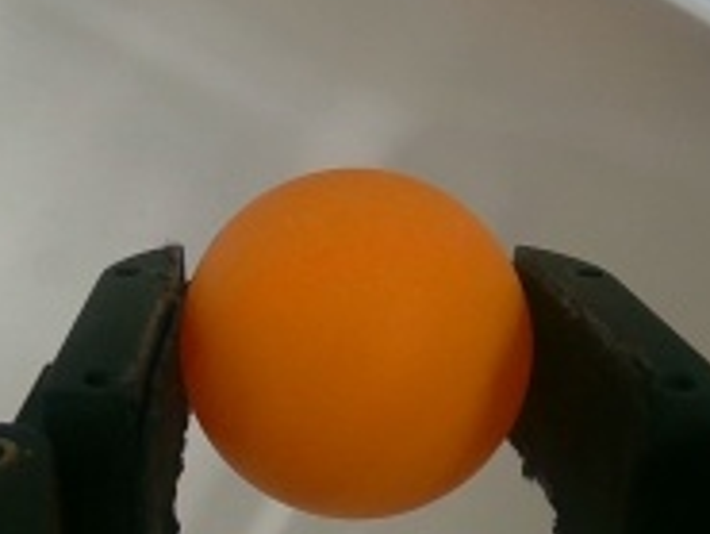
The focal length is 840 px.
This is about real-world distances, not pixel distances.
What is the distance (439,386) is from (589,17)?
182 millimetres

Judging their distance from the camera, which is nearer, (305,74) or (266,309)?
(266,309)

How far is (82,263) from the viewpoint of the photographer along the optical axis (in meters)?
0.231

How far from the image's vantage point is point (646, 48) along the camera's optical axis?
0.233 meters

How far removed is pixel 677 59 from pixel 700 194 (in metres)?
0.037

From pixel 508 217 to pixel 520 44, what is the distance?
4.8cm

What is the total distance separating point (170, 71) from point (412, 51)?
2.65 inches

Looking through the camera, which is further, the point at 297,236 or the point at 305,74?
the point at 305,74

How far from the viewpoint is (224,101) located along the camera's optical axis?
22.6cm

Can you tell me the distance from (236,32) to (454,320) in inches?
6.43

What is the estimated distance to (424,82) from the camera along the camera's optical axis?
0.235m

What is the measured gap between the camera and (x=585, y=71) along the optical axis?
234mm

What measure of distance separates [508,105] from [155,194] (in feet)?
0.332

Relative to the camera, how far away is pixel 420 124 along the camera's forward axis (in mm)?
235

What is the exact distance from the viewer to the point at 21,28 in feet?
0.737

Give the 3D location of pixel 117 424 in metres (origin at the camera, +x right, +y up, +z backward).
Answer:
(-0.020, -0.013, -0.067)

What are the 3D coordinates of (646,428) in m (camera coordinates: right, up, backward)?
(0.023, -0.013, -0.067)

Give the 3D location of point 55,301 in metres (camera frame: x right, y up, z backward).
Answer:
(-0.086, -0.010, -0.232)

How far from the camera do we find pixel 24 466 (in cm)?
6.2

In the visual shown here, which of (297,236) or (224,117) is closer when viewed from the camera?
(297,236)

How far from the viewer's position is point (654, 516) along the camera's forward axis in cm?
6.9
